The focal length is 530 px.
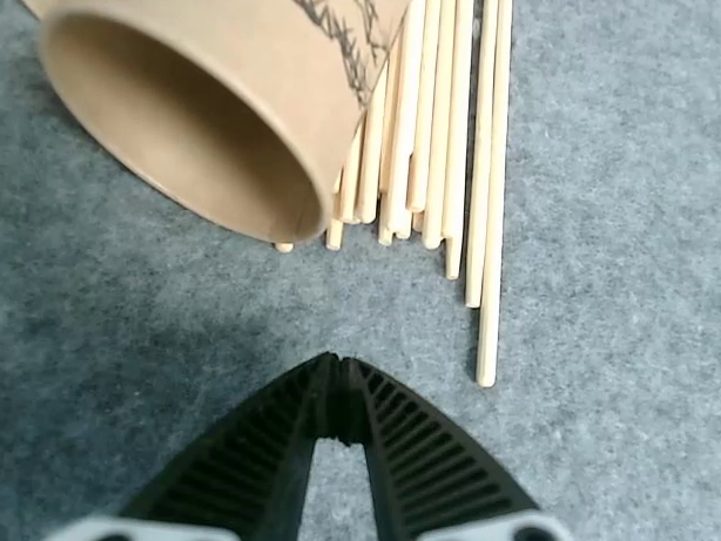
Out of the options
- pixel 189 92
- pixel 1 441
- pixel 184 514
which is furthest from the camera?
pixel 189 92

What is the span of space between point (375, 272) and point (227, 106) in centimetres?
6.7

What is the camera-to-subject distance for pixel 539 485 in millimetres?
150

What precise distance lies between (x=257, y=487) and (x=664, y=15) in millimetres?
243

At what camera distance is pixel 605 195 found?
0.18 m

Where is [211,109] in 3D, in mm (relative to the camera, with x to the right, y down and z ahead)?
(-44, -48, 160)

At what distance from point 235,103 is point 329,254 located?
5.3cm

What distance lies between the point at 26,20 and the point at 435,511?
18.9 centimetres

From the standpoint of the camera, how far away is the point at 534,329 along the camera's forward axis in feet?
0.54

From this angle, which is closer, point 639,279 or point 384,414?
point 384,414

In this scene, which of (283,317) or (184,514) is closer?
(184,514)

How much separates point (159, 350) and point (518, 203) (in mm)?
121

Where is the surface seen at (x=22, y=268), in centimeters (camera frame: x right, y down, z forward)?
(-9.1, -0.1, 14.7)

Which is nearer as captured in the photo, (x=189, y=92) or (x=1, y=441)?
(x=1, y=441)

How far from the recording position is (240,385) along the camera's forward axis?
147 millimetres

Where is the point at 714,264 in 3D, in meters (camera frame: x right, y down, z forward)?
(0.124, -0.002, 0.182)

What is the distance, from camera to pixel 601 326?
16.8 centimetres

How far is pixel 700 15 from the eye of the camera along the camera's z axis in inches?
8.79

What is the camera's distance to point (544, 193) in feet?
0.59

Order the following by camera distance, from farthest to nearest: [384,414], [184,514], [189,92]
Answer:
[189,92]
[384,414]
[184,514]

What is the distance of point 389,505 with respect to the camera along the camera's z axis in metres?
0.08

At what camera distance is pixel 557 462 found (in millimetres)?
153

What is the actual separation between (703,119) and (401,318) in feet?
0.49
